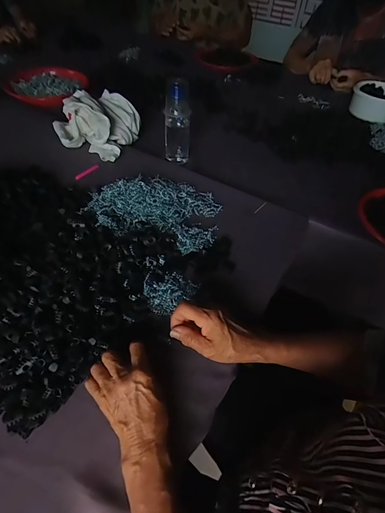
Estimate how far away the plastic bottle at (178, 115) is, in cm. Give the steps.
Endpoints: (178, 78), (175, 162)
Real size ≈ 19.8 cm
Apparent size = sqrt((178 - 175)^2 + (162 - 78)^2) = 84 px
Focal length ≈ 300 px
Distance = focal length * real size / apparent size = 300 * 19.8 / 84 = 70.7 cm
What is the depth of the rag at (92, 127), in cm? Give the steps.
Endpoints: (52, 124), (140, 124)
Real size ≈ 22.0 cm
Apparent size = 140 - 52 = 88 px
Distance = focal length * real size / apparent size = 300 * 22.0 / 88 = 75.0 cm
